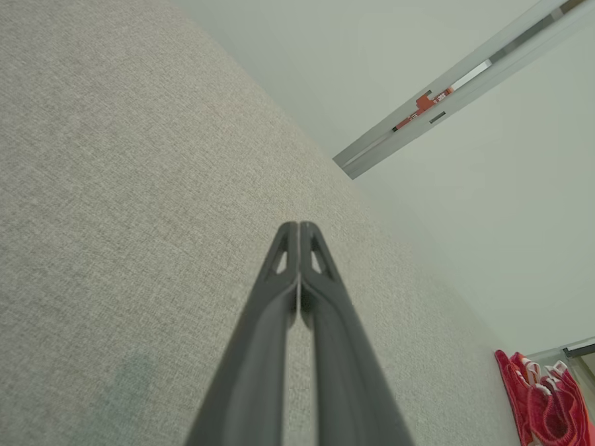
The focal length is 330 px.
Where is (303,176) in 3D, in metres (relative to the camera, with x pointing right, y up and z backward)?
(0.006, 0.051, -0.350)

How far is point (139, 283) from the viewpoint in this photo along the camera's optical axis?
17.1 centimetres

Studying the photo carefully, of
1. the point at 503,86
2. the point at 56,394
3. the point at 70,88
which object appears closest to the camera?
the point at 56,394

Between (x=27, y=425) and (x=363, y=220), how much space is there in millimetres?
358

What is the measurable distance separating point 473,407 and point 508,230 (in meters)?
0.585

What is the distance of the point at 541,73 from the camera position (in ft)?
1.960

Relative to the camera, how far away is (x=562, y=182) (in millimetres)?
718

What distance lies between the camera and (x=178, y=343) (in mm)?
172

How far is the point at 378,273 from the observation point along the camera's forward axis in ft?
1.188

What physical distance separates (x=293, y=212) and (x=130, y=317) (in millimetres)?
172

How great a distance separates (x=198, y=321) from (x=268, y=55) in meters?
0.623

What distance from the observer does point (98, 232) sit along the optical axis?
167 millimetres

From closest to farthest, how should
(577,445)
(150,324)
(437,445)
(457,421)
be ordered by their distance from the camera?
(150,324), (437,445), (457,421), (577,445)

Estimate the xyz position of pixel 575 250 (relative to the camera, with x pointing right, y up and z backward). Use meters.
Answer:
(0.709, -0.069, -0.822)

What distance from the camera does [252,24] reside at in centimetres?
62.3

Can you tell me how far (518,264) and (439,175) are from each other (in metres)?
0.369

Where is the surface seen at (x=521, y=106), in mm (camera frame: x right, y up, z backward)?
(447, 232, -637)

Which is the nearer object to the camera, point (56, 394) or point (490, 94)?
point (56, 394)

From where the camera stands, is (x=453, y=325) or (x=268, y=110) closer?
(x=268, y=110)

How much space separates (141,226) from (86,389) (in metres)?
0.087

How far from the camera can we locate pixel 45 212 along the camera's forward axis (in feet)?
0.504

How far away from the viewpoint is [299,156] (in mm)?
371

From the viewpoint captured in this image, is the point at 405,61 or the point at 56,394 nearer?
the point at 56,394
